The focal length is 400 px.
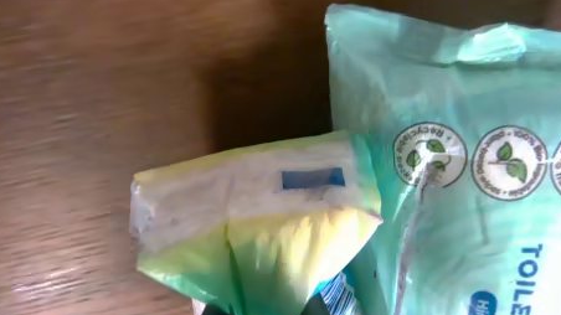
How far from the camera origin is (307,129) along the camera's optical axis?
0.364 ft

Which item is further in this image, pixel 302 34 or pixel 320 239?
pixel 302 34

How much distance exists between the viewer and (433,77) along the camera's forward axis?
82mm

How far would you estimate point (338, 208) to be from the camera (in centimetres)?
7.4

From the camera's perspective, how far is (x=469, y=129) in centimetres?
8.0

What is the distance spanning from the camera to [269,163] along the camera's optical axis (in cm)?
8.1

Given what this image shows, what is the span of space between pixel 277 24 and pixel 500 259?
0.237 feet

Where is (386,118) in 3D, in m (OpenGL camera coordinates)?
(0.022, 0.008, -0.083)

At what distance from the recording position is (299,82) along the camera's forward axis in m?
0.105

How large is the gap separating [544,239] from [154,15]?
0.321ft

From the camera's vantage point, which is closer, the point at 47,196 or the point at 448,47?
the point at 448,47

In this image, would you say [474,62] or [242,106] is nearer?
[474,62]

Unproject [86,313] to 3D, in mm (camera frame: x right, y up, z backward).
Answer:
(-65, -52, -132)

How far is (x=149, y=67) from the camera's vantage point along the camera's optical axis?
10.0cm

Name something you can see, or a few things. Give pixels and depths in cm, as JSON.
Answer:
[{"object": "packet", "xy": [258, 227], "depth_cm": 7.3}]

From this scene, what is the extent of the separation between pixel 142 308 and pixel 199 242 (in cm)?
7.6

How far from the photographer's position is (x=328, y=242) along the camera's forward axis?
74 mm
